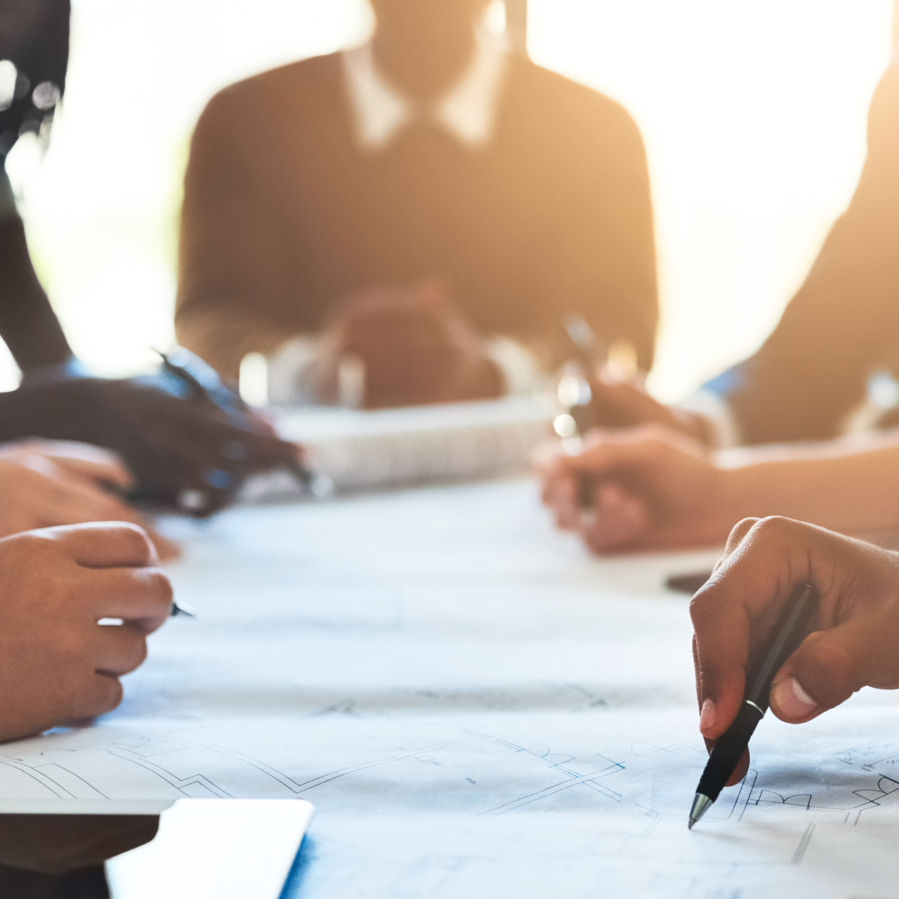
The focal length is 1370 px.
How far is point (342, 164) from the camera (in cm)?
128.1
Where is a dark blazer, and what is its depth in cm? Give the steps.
Position in the image: (413, 213)
Opposite edges: (182, 216), (650, 213)
Size in pixels = sqrt((650 - 182)**2 + (216 - 213)**2) = 468 px
True size ~ 43.6 cm
Distance = focal length * true size / size in pixels = 1370 * 43.6 / 468 = 127.6 cm
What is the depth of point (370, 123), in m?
1.28
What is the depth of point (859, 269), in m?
0.88
